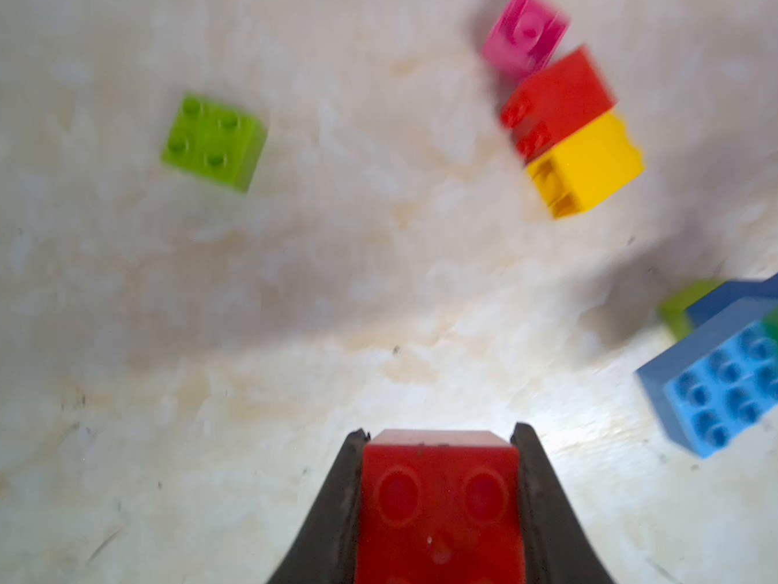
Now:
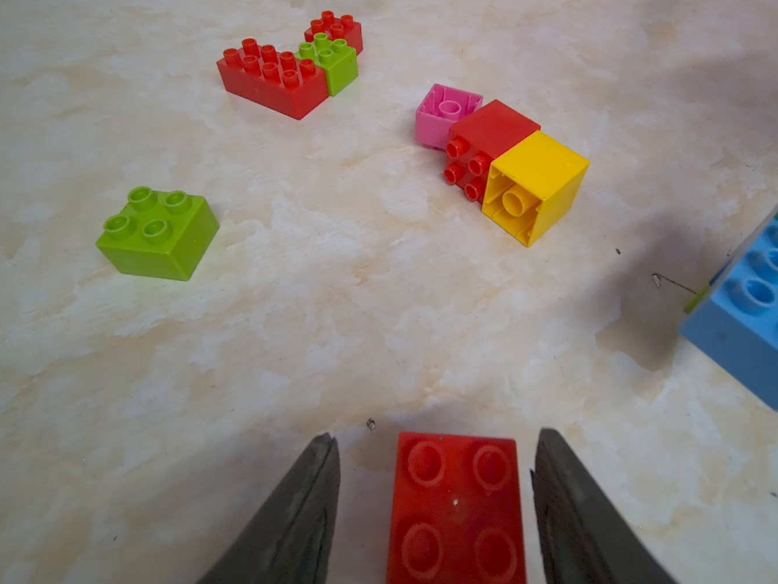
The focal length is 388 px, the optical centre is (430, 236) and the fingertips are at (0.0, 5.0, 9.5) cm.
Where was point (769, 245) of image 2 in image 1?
[734, 349]
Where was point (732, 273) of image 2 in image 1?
[691, 369]
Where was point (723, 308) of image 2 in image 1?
[667, 394]
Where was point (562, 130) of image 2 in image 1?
[642, 67]
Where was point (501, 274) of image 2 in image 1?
[523, 243]
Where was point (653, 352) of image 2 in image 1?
[617, 336]
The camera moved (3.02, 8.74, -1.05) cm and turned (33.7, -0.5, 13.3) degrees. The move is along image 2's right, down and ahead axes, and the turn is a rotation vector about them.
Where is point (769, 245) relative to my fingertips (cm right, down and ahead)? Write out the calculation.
In image 1: (734, 349)
Lens distortion: small
Without the rotation = (734, 349) rotated by (-33.7, 0.5, -13.3) degrees = (916, 567)
Parallax in y = 567 - 245 = 322 px
Pixels from centre = 567 - 236 = 331 px
Depth = (focal length * move down - pixels from centre * move ahead) / parallax = (388 * 8.74 - 331 * (-1.05)) / 322 = (3391.12 - (-347.55)) / 322 = 3738.67 / 322 = 11.6 cm
Right of the camera = (x - centre x) * depth / focal length = (769 - 430) * 11.6 / 388 = 10.1 cm
Down from the camera = (y - centre y) * depth / focal length = (245 - 236) * 11.6 / 388 = 0.3 cm
Offset = (right, down, depth) - fingertips = (10.1, 0.3, 11.6) - (0.0, 5.0, 9.5) = (10.1, -4.7, 2.1) cm
Between the fingers? no
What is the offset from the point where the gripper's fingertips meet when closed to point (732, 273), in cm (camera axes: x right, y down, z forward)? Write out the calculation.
In image 1: (691, 369)
Lens distortion: small
Without the rotation = (691, 369) rotated by (-33.7, 0.5, -13.3) degrees = (886, 621)
Parallax in y = 621 - 273 = 348 px
Pixels from centre = 621 - 236 = 385 px
Depth = (focal length * move down - pixels from centre * move ahead) / parallax = (388 * 8.74 - 385 * (-1.05)) / 348 = (3391.12 - (-404.25)) / 348 = 3795.37 / 348 = 10.9 cm
Right of the camera = (x - centre x) * depth / focal length = (732 - 430) * 10.9 / 388 = 8.5 cm
Down from the camera = (y - centre y) * depth / focal length = (273 - 236) * 10.9 / 388 = 1.0 cm
Offset = (right, down, depth) - fingertips = (8.5, 1.0, 10.9) - (0.0, 5.0, 9.5) = (8.5, -4.0, 1.4) cm
Between the fingers? no
